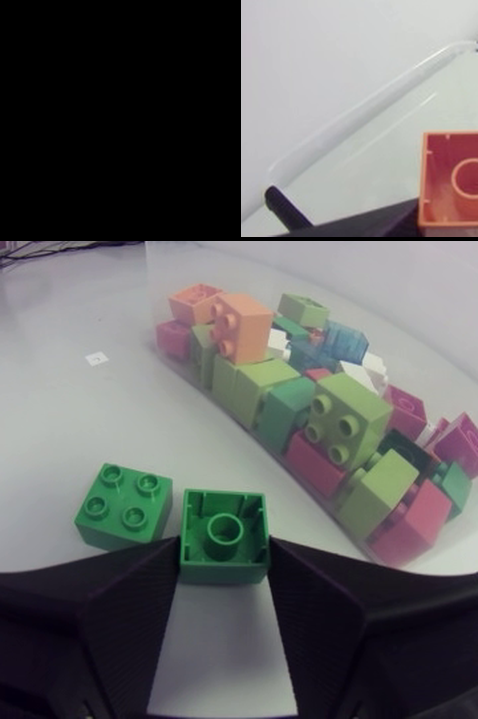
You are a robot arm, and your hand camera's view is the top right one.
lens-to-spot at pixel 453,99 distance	41.4 centimetres
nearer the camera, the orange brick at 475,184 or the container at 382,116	the orange brick
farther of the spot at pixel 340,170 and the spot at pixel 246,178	the spot at pixel 246,178
